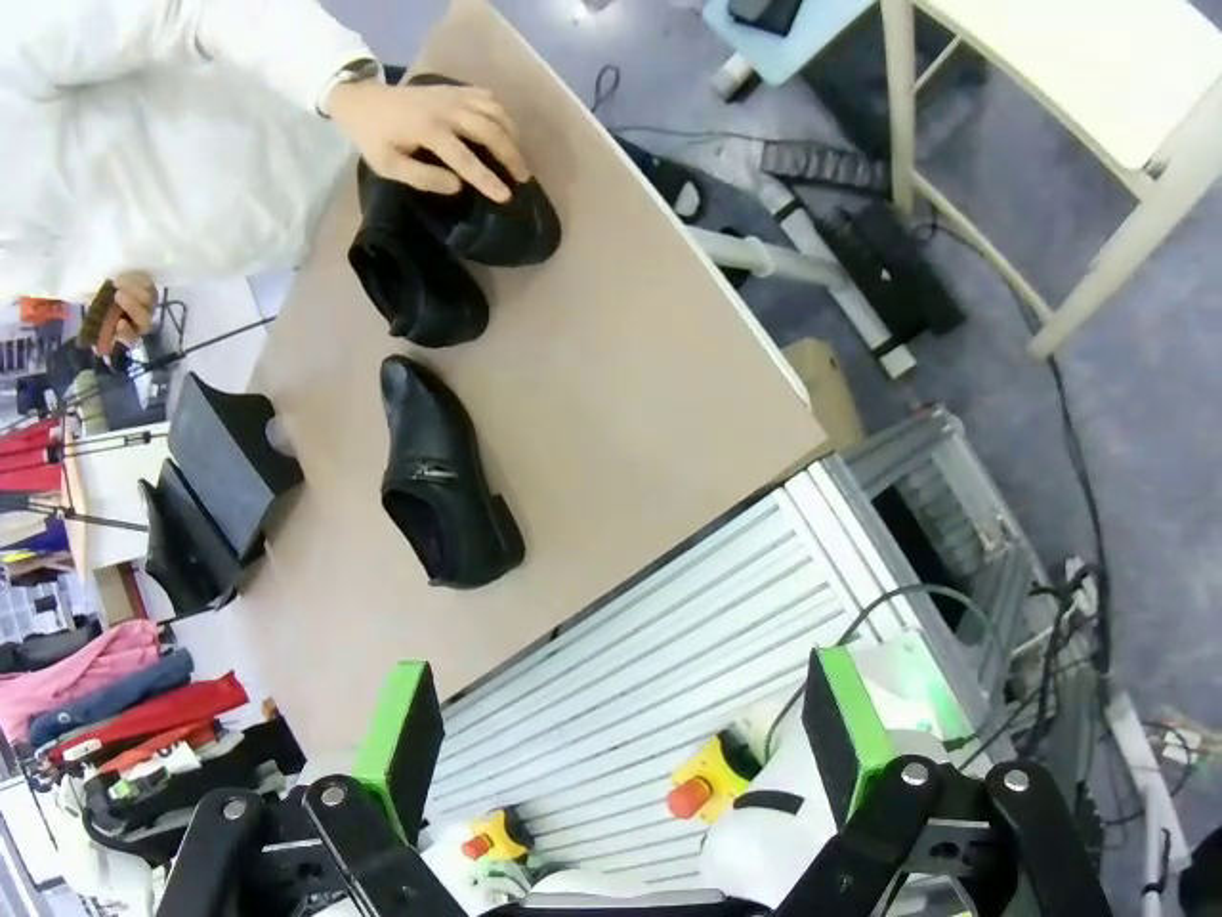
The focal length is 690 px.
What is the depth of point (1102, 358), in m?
1.018
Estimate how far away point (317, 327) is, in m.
0.857
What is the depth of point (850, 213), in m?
1.257
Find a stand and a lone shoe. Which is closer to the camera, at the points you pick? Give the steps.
Stand: pixel (220, 469), depth: about 95.4 cm
Lone shoe: pixel (443, 480), depth: about 65.8 cm
Compare the depths: 65.8 < 95.4
Closer to the camera: lone shoe
